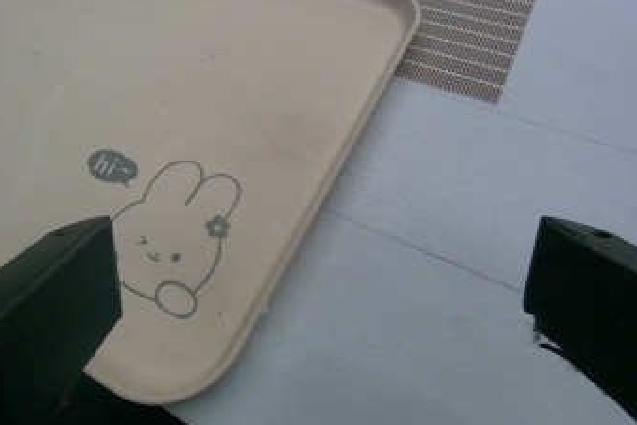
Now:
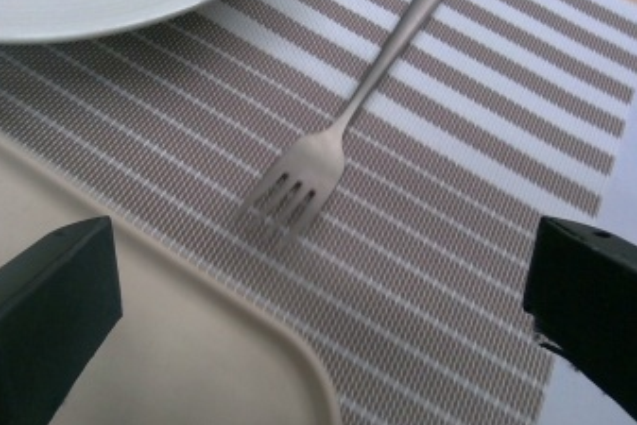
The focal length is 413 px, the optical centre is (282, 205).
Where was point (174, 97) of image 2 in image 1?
out of view
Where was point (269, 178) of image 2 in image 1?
out of view
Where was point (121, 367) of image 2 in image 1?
[310, 18]
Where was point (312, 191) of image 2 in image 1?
out of view
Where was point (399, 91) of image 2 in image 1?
out of view
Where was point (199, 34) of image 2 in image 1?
out of view
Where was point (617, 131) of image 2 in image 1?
out of view
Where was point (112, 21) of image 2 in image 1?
out of view
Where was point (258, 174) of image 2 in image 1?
out of view
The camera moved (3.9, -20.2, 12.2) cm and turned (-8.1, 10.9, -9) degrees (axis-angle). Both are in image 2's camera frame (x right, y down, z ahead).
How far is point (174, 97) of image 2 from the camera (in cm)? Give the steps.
In image 1: out of view, so can't triangulate
Depth ≈ 15.9 cm
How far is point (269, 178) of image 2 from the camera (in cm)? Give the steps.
In image 1: out of view, so can't triangulate
Depth ≈ 15.2 cm
